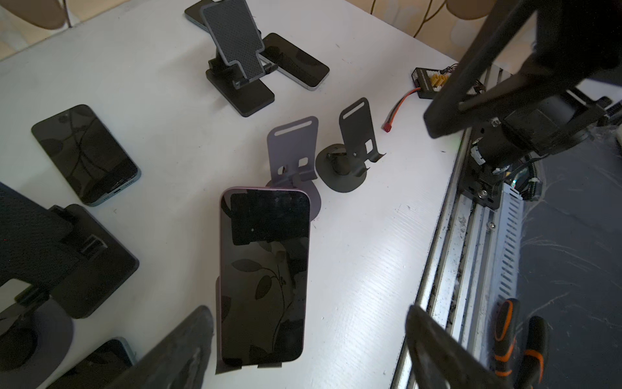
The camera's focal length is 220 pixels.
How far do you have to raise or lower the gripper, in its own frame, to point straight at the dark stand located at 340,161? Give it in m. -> 0.027 meters down
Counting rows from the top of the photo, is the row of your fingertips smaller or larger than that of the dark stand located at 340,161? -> larger
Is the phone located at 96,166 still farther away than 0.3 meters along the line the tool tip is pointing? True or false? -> false
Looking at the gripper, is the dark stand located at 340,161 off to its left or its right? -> right
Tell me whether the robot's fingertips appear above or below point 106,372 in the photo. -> above
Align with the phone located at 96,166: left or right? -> left
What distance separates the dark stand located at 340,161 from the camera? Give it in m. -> 0.350 meters
